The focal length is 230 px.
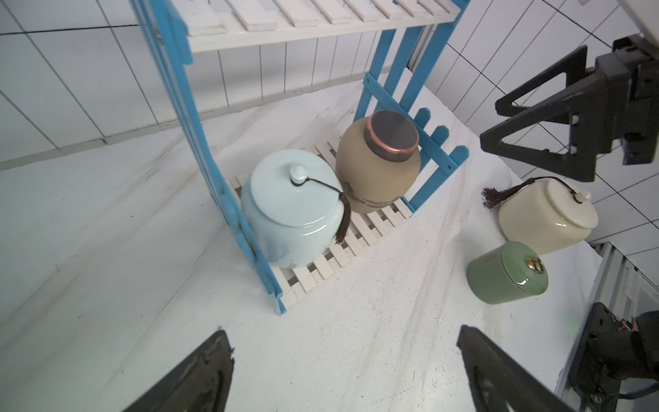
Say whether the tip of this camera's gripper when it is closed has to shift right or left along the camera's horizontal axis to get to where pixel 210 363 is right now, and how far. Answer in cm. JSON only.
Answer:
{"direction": "left", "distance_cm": 4.7}

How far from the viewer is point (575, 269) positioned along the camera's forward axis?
504 millimetres

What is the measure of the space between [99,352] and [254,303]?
0.524ft

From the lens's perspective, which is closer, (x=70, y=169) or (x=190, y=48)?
(x=190, y=48)

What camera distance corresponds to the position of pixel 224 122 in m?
0.434

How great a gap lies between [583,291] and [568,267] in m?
0.047

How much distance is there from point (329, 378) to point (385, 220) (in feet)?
0.788

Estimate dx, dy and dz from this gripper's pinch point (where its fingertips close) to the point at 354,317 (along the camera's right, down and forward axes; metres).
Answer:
(0.022, 0.101, 0.242)

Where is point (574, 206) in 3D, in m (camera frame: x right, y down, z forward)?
(0.408, 0.000, 0.401)

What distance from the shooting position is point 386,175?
0.299 meters

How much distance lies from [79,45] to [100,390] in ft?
1.245

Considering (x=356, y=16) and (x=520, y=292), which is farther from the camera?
(x=520, y=292)

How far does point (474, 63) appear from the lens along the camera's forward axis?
1.944 feet

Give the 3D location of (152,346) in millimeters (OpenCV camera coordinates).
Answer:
(-215, 150, 263)

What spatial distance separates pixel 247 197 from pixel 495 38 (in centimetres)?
65.7

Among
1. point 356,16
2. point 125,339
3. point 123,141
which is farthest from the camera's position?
point 123,141

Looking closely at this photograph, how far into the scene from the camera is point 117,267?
28.8 cm

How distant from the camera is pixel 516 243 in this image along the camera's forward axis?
369 millimetres

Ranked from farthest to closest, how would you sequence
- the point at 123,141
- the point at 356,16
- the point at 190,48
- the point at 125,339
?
1. the point at 123,141
2. the point at 125,339
3. the point at 356,16
4. the point at 190,48

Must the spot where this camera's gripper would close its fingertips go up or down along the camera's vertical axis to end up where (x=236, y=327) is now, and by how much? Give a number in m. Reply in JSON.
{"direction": "down", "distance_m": 0.093}

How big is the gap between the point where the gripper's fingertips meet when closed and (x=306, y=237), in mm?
158

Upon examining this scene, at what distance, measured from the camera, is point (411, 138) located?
0.966ft

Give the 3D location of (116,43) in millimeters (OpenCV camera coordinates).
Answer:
(-301, -205, 310)

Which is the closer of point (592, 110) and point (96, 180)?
point (592, 110)

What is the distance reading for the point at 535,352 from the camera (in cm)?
38.7

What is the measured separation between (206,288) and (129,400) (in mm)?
117

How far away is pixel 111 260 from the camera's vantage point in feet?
0.949
